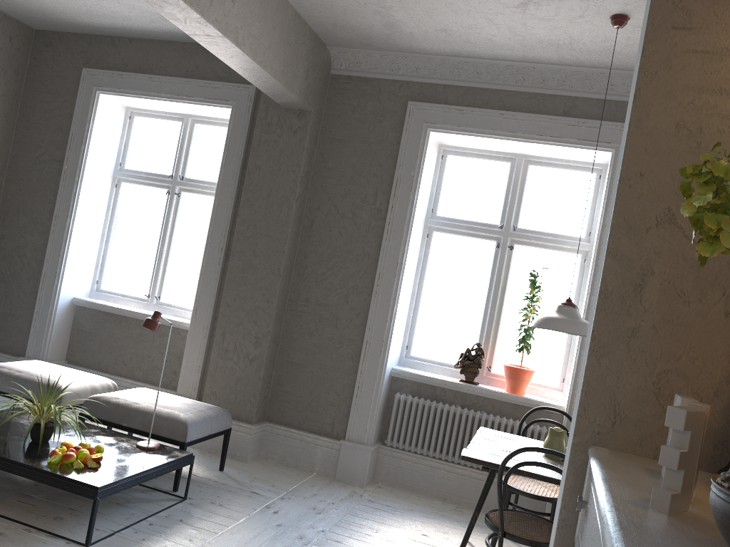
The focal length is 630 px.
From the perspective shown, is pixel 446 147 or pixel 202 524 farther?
pixel 446 147

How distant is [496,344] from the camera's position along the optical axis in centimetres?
502

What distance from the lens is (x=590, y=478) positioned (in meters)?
1.14

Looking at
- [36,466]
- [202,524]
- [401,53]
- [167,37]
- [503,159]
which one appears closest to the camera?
[36,466]

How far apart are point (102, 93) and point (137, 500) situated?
12.2ft

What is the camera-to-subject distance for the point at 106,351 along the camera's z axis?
5.74 metres

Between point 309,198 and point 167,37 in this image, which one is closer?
point 309,198

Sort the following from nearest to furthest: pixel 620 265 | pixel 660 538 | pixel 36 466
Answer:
pixel 660 538
pixel 620 265
pixel 36 466

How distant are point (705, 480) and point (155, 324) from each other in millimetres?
3302

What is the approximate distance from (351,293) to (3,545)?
273 centimetres

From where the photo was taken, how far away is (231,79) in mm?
5354

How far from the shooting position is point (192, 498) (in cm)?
395

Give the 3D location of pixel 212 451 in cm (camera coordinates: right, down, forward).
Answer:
(-140, 138, 491)

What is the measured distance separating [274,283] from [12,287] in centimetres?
272

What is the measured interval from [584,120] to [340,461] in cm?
311

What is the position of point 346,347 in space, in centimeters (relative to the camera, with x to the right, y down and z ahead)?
(-36, 58, 493)

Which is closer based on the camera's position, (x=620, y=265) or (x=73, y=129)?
(x=620, y=265)

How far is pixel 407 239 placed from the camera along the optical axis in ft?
15.9

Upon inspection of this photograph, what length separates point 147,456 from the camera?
369 centimetres

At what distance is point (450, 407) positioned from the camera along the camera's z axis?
15.8 feet

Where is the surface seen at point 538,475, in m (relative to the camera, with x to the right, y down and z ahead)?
(0.74, 1.03, 3.21)

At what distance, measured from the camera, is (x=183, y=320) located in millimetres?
5531

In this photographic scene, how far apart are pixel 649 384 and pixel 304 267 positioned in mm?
4041
